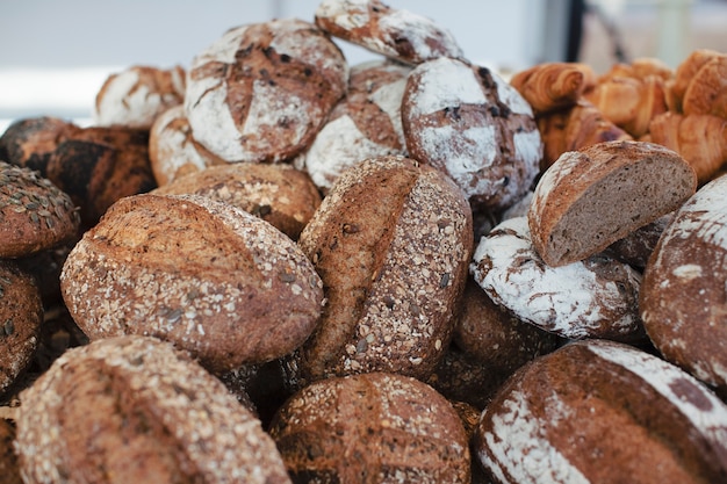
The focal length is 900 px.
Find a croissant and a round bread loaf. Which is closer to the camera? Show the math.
Croissant: pixel (575, 130), depth ≈ 112.0 cm
Round bread loaf: pixel (193, 280), depth ≈ 80.7 cm
Depths: 80.7 < 112.0
Answer: round bread loaf
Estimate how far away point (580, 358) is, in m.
0.828
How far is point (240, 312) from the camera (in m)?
0.800
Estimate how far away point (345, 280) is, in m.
0.891
